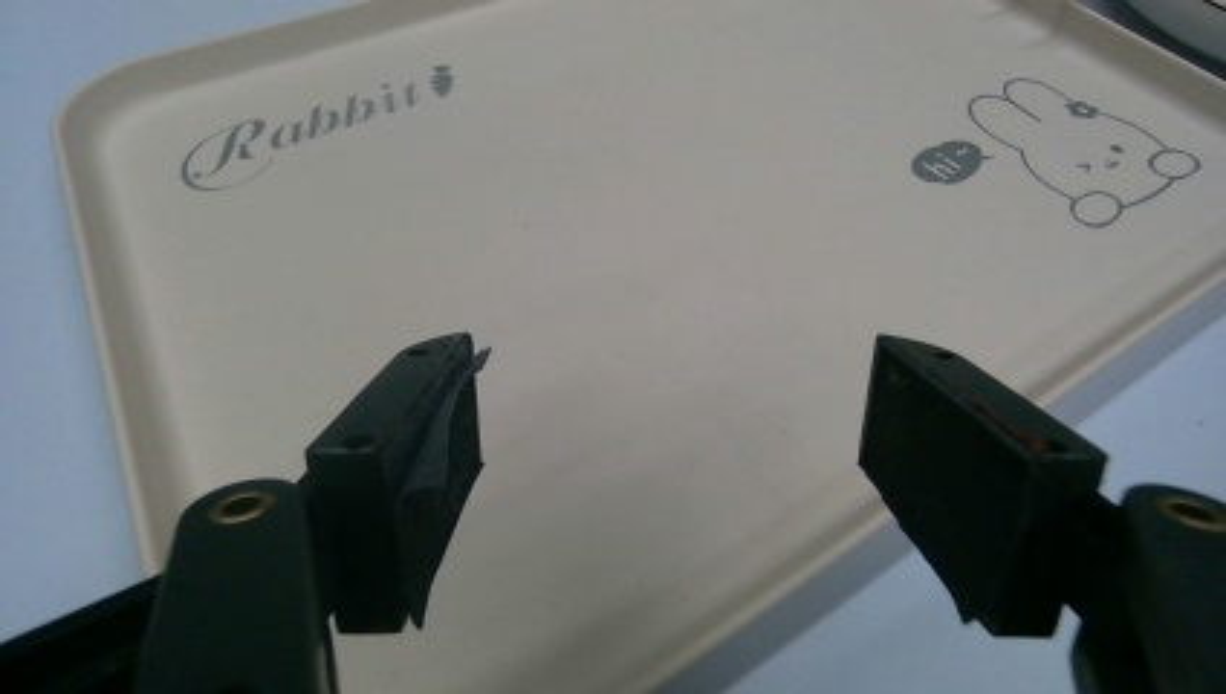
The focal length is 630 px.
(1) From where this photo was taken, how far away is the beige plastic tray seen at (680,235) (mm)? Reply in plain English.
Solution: Depth: 204 mm.
